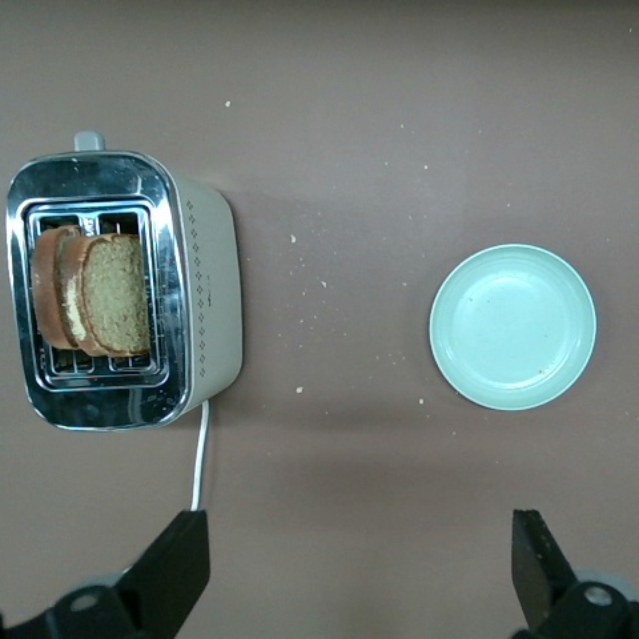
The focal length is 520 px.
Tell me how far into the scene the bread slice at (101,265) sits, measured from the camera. Somewhere near 426 mm.
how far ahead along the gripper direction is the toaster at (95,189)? The toaster is 292 mm ahead.
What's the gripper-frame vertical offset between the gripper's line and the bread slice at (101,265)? It's 88 mm up.
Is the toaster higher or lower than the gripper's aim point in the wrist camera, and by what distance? Looks like 154 mm up.
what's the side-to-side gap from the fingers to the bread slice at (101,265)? 234 mm left.
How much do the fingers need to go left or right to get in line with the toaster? Something like 248 mm left.
